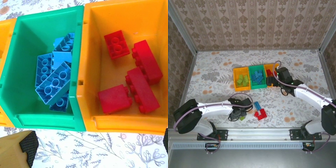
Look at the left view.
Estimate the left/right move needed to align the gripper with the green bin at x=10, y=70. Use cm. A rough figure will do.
left by 13
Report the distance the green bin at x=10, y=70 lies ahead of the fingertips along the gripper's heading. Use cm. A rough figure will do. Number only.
12
